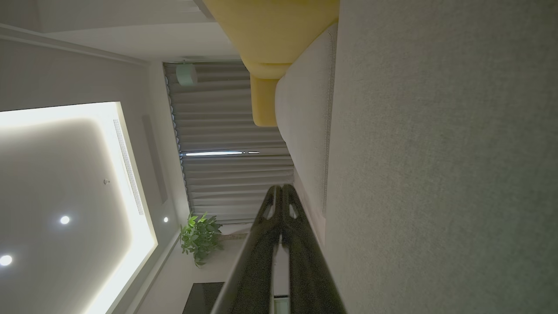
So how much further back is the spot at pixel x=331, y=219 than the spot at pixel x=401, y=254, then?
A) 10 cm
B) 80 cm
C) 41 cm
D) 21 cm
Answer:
D
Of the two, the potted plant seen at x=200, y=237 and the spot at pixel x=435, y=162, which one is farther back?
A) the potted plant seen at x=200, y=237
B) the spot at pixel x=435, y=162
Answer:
A
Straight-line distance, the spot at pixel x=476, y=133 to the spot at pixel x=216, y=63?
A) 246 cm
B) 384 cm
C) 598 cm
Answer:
B
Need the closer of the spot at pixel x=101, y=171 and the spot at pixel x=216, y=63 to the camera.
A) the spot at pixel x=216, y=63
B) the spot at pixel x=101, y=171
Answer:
B
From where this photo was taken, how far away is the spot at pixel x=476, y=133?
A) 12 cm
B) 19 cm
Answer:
A
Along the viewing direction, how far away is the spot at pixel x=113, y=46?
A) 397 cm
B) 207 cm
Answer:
B
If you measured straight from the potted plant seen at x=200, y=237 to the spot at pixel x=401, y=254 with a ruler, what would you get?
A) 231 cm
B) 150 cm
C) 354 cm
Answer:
C
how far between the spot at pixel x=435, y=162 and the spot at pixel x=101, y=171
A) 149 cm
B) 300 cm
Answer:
B
